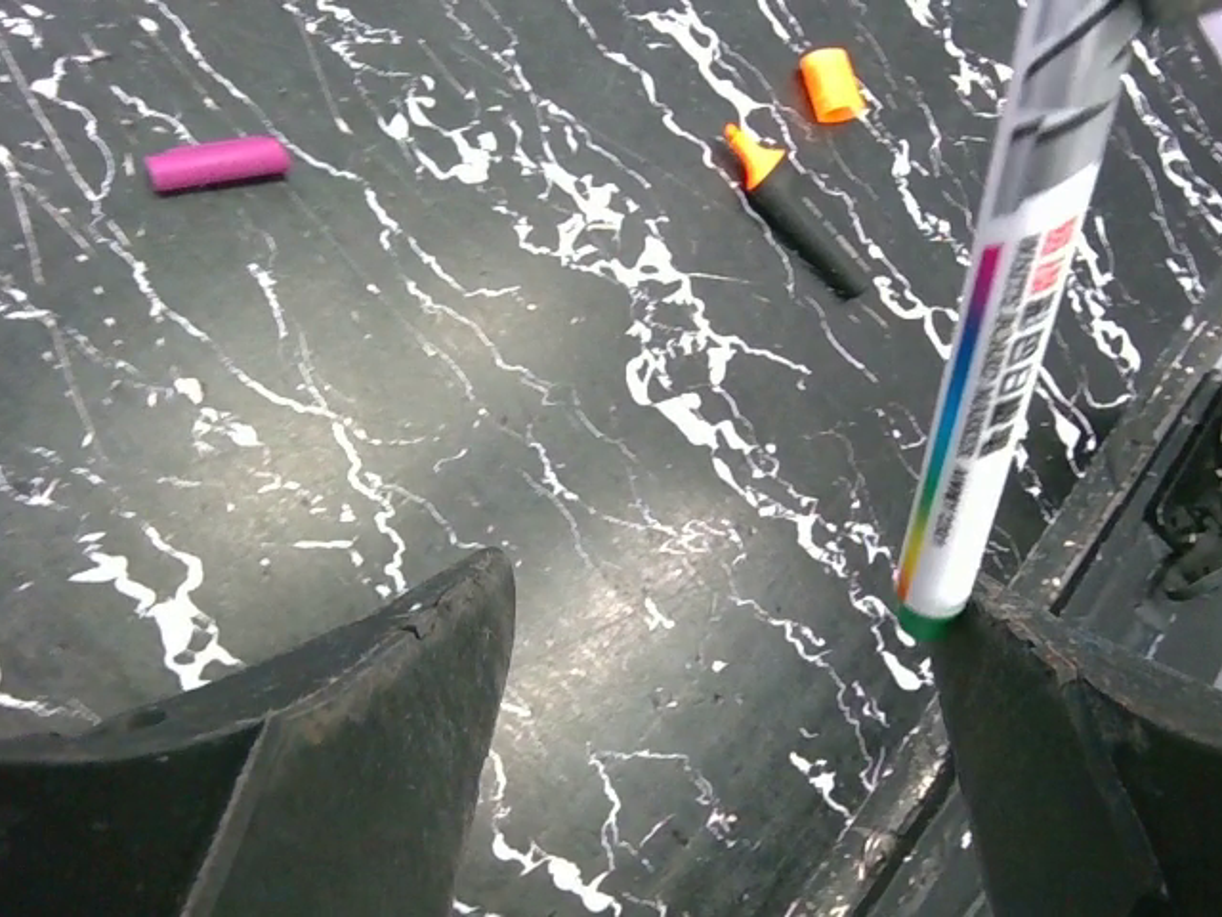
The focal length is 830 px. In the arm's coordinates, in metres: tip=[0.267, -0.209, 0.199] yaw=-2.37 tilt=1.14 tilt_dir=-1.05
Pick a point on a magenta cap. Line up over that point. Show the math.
Magenta cap: pixel (252, 157)
Where the gripper would land: (488, 597)
Offset right in the picture ≈ -0.092 m
Offset up in the picture ≈ 0.147 m
Picture right, in the arm's axes = (cos(yaw), sin(yaw)) = (cos(-2.37), sin(-2.37)) = (-0.717, -0.697)
Picture up, in the arm's axes = (-sin(yaw), cos(yaw)) = (0.697, -0.717)
Move = offset right · picture right + offset up · picture up = -0.092 · (-0.717, -0.697) + 0.147 · (0.697, -0.717) = (0.168, -0.041) m
Goal = tip + move = (0.267, -0.209) + (0.168, -0.041) = (0.435, -0.250) m
Length of the move = √(0.168² + (-0.041)²) = 0.173 m
Already lined up (within 0.02 m)? 0.173 ≥ 0.02, so no
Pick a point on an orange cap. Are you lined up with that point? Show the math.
Orange cap: pixel (825, 65)
Where the gripper would land: (488, 597)
Offset right in the picture ≈ 0.142 m
Offset up in the picture ≈ 0.259 m
Picture right, in the arm's axes = (cos(yaw), sin(yaw)) = (cos(-2.37), sin(-2.37)) = (-0.717, -0.697)
Picture up, in the arm's axes = (-sin(yaw), cos(yaw)) = (0.697, -0.717)
Move = offset right · picture right + offset up · picture up = 0.142 · (-0.717, -0.697) + 0.259 · (0.697, -0.717) = (0.079, -0.285) m
Goal = tip + move = (0.267, -0.209) + (0.079, -0.285) = (0.346, -0.494) m
Length of the move = √(0.079² + (-0.285)²) = 0.296 m
Lined up (within 0.02 m)? 0.296 ≥ 0.02, so no
